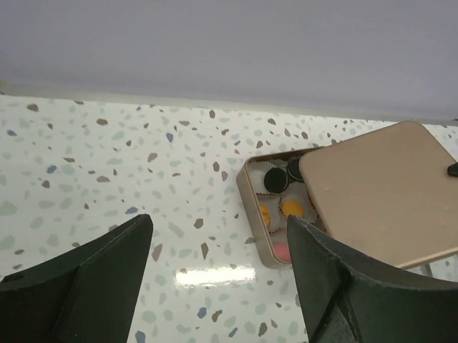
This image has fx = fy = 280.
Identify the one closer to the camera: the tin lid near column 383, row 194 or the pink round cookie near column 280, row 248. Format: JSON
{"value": "tin lid"}
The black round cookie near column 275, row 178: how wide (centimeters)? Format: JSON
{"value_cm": 4.1}
